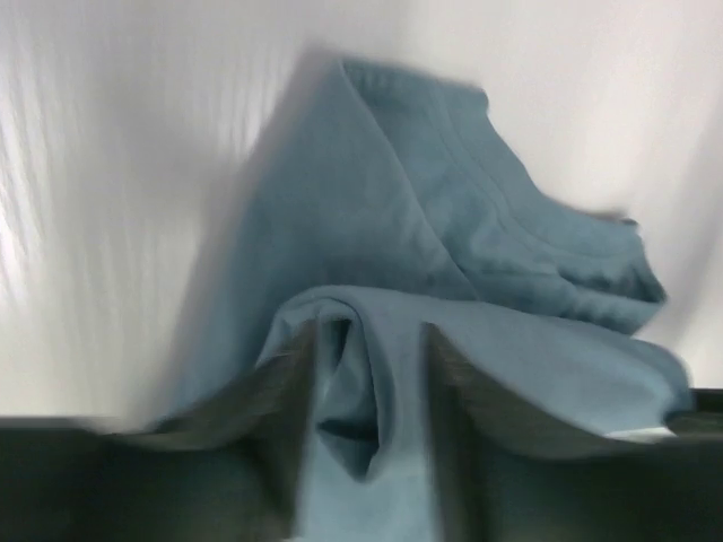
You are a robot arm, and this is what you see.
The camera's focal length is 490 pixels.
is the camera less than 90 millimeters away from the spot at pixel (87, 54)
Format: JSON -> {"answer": false}
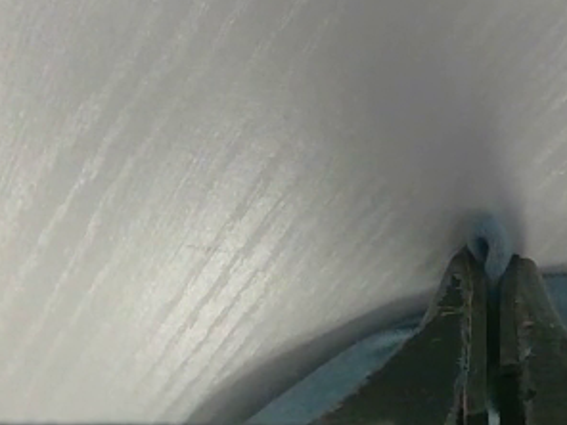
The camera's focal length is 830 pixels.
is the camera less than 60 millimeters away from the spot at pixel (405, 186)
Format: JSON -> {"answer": false}
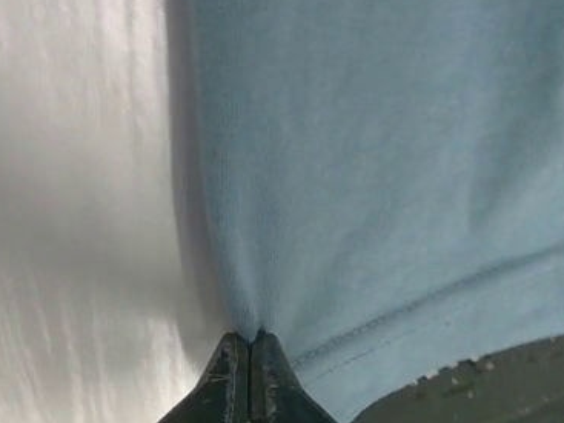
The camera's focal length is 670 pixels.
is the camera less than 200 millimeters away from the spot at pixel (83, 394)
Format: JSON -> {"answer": true}
